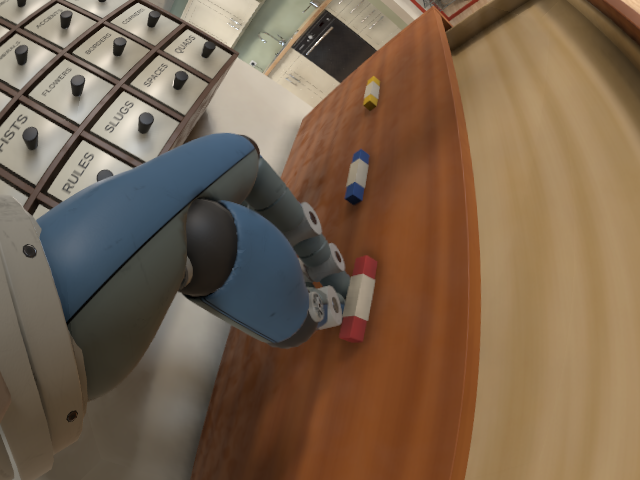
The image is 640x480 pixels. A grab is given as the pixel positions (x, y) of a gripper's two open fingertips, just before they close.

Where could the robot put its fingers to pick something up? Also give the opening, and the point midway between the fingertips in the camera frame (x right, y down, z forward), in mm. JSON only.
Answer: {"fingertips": [[354, 208], [366, 149]], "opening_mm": 89, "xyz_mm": [46, -70, 356]}

